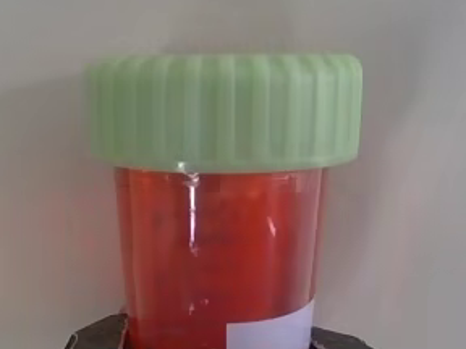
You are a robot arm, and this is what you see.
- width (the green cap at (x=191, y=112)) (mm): 13
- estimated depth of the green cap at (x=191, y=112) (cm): 7.4
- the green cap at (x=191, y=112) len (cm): 3.4
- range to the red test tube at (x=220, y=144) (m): 0.074
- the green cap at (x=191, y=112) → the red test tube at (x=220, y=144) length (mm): 5
